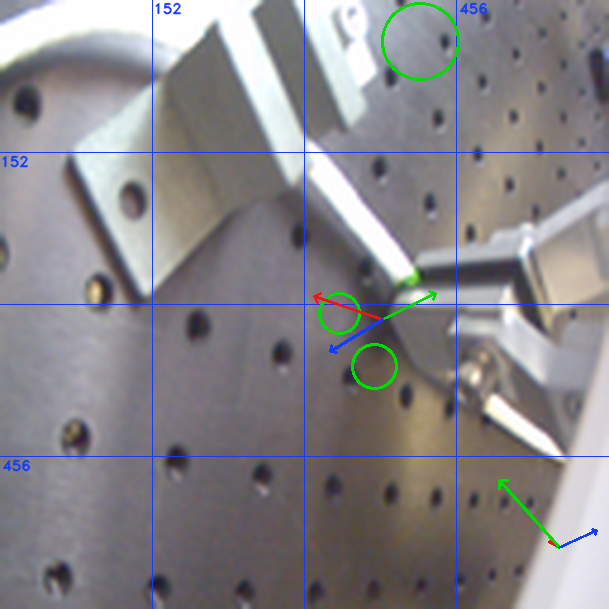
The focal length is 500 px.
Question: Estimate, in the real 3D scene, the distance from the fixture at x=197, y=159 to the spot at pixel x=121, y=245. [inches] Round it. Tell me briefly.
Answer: approx 1 inch

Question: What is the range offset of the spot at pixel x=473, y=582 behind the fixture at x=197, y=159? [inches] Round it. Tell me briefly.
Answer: Just about 3 inches.

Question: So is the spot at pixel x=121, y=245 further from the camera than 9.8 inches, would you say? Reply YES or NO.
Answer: NO

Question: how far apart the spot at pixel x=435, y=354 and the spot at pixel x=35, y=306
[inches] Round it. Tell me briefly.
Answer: 4 inches or so.

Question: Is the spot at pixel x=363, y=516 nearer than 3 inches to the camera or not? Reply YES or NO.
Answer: NO

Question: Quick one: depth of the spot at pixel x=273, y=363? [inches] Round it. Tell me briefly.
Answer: Somewhere near 5 inches.

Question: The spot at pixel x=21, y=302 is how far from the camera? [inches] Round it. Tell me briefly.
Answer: Roughly 4 inches from the viewpoint.

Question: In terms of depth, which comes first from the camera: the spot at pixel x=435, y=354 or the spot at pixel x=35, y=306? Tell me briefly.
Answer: That's the spot at pixel x=35, y=306.

